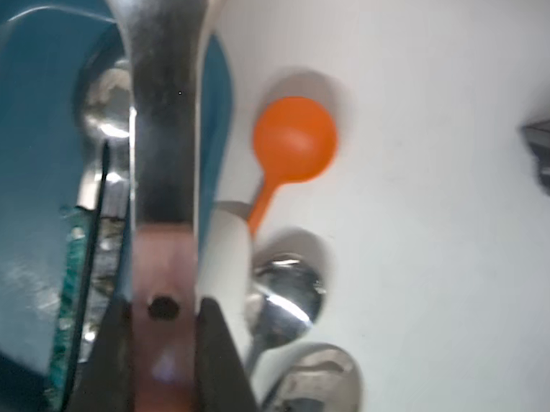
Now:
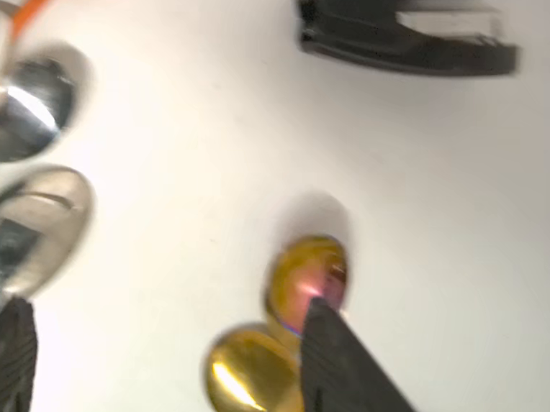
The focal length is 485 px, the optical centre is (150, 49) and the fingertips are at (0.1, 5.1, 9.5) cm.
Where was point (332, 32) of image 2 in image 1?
out of view
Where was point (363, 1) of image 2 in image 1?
out of view
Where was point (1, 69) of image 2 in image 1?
[250, 271]
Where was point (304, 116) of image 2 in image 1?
out of view
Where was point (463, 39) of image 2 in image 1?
out of view
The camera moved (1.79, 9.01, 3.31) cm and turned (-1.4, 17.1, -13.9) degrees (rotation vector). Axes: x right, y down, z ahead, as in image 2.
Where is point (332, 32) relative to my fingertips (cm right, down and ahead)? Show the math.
Same point in image 1: out of view, so can't triangulate
Estimated depth ≈ 22.3 cm
Right of the camera = (x − centre x) × depth ÷ focal length = (332 − 150) × 22.3 ÷ 485 = 8.4 cm
Down from the camera = (y − centre y) × depth ÷ focal length = (32 − 49) × 22.3 ÷ 485 = -0.8 cm
From the fingertips = (right, down, depth) − fingertips = (8.4, -0.8, 22.3) − (0.1, 5.1, 9.5) = (8.3, -5.9, 12.8) cm
Would closing now pinch that exact spot? no
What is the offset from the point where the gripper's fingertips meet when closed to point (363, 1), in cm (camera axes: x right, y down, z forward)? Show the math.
Same point in image 1: out of view, so can't triangulate
Estimated depth ≈ 22.1 cm
Right of the camera = (x − centre x) × depth ÷ focal length = (363 − 150) × 22.1 ÷ 485 = 9.7 cm
Down from the camera = (y − centre y) × depth ÷ focal length = (1 − 49) × 22.1 ÷ 485 = -2.2 cm
From the fingertips = (right, down, depth) − fingertips = (9.7, -2.2, 22.1) − (0.1, 5.1, 9.5) = (9.6, -7.3, 12.6) cm
Would closing now pinch that exact spot? no
